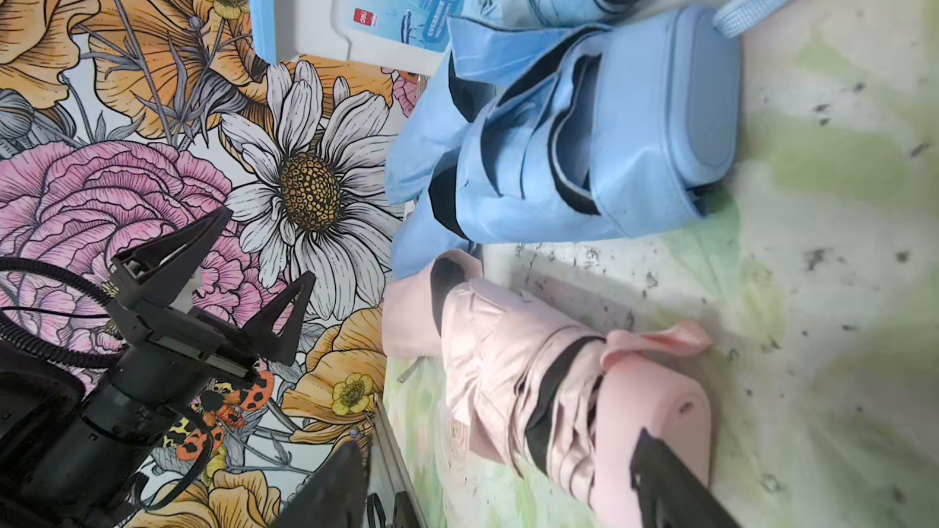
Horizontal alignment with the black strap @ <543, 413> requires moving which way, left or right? right
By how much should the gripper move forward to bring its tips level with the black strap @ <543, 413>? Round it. about 3 centimetres
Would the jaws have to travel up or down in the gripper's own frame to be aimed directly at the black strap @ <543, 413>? down
